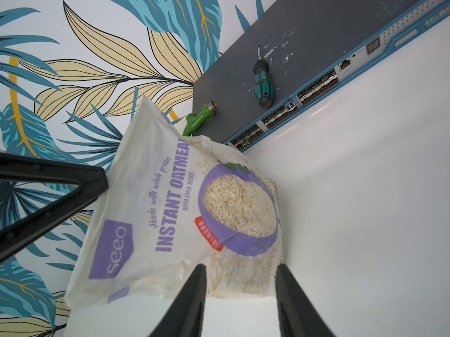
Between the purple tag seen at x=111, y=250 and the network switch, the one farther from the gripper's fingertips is the network switch.
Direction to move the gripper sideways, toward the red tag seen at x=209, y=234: left.
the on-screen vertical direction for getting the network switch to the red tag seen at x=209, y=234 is down
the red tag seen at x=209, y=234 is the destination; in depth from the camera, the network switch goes closer
